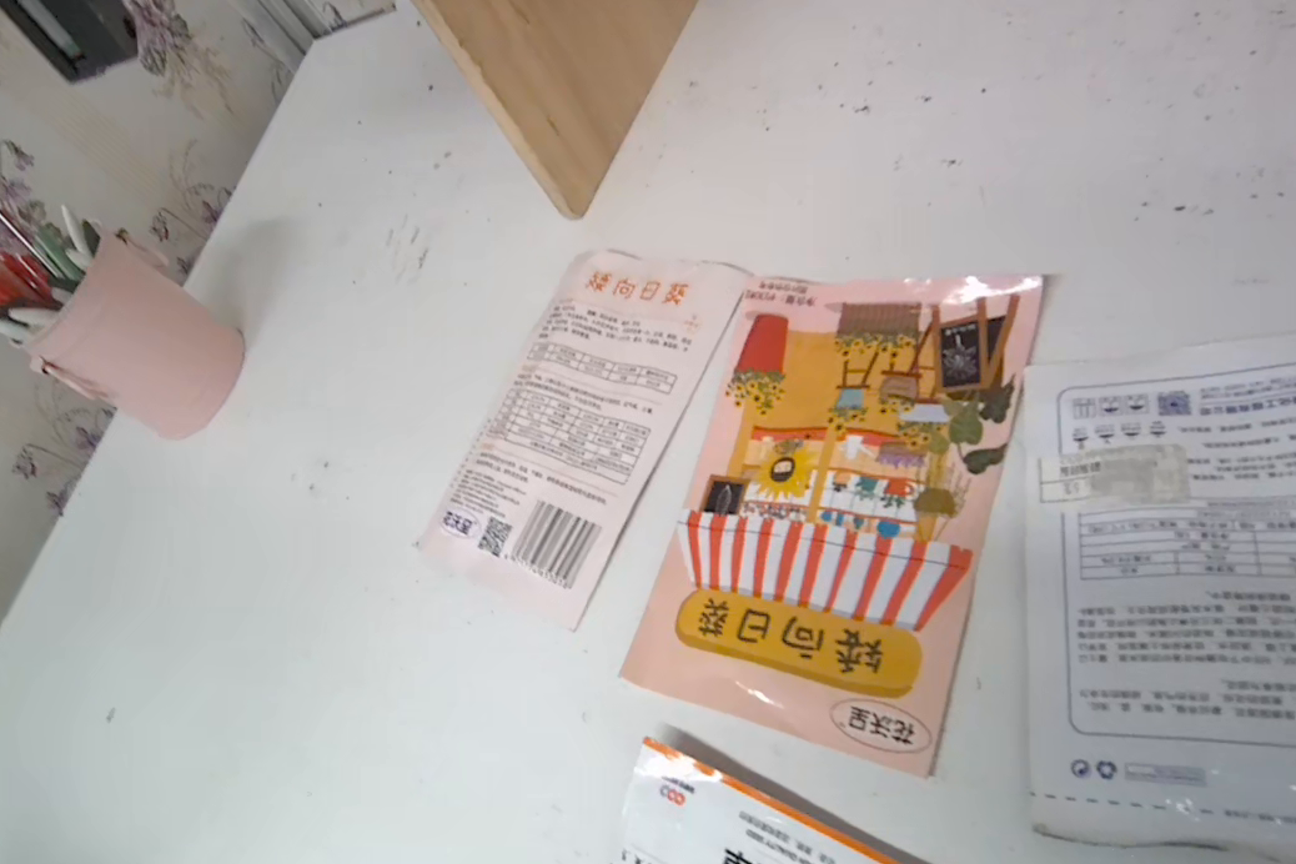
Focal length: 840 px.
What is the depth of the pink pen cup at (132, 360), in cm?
53.0
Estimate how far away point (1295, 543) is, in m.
0.233
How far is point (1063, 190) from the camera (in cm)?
31.8
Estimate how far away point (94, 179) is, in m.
0.715
